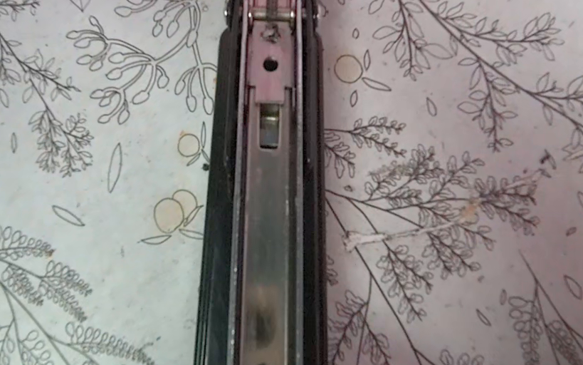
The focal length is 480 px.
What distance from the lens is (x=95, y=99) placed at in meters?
0.15

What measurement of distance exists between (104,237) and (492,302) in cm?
11.2

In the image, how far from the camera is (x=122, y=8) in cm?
15.2

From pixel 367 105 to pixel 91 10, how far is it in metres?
0.10

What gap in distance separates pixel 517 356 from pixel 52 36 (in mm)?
165

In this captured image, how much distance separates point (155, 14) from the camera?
0.15m

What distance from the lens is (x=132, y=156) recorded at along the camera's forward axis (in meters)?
0.14

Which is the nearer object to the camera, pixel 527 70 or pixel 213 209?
pixel 213 209

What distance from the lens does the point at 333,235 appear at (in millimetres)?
141

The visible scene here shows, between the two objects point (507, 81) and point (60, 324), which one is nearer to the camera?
point (60, 324)

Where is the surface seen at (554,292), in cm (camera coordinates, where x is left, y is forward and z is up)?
(-7.3, 14.1, -2.8)

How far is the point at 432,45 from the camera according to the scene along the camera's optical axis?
6.07 inches

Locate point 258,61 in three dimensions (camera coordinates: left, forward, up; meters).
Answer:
(0.009, 0.132, 0.032)

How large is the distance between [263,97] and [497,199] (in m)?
0.07

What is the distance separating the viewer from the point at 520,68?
154 millimetres

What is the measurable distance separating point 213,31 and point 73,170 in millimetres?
60

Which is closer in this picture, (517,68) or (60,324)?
(60,324)

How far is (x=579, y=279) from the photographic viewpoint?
142 millimetres

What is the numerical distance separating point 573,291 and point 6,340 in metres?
0.16

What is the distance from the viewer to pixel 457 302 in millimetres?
139

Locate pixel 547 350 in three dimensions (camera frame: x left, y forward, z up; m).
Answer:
(-0.069, 0.138, -0.042)
